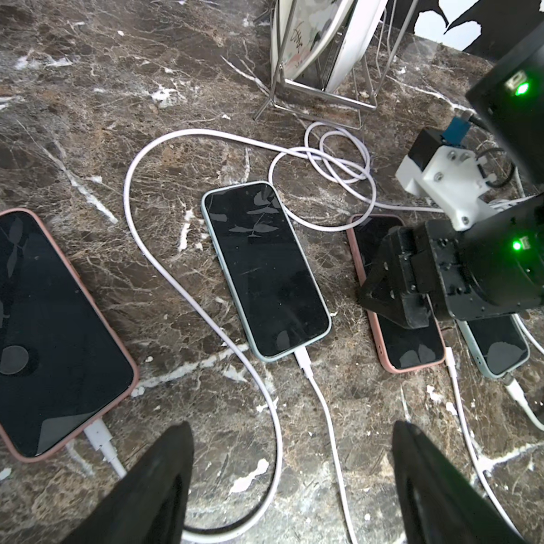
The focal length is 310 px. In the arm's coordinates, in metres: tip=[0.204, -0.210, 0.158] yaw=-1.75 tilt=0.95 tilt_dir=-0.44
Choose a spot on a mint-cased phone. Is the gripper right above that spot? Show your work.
Mint-cased phone: at (264, 268)
Going straight down, the gripper lands at: (221, 424)
Offset right in the image ~ 0.024 m
Offset up in the image ~ 0.114 m
Image right, in the arm's axes = (cos(yaw), sin(yaw)) = (cos(-1.75), sin(-1.75)) = (-0.178, -0.984)
Image up, in the arm's axes = (-sin(yaw), cos(yaw)) = (0.984, -0.178)
Move = offset right * image right + offset up * image up = 0.024 * (-0.178, -0.984) + 0.114 * (0.984, -0.178) = (0.108, -0.044) m
Goal = tip + move = (0.204, -0.210) + (0.108, -0.044) = (0.312, -0.254) m
Distance to move = sqrt(0.108**2 + (-0.044)**2) = 0.117 m
Lined up (within 0.02 m)? 0.117 >= 0.02, so no
